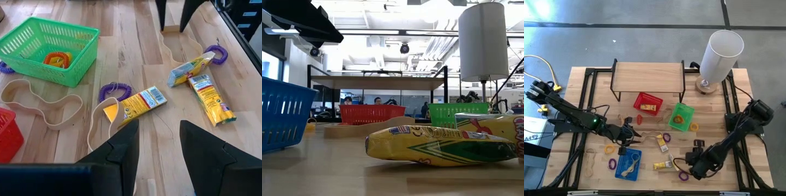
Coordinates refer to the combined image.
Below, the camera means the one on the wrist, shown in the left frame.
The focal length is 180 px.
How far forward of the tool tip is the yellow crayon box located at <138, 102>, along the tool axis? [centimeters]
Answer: 16.3 centimeters
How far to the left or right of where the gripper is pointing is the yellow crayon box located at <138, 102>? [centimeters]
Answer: left: 1.7 centimeters
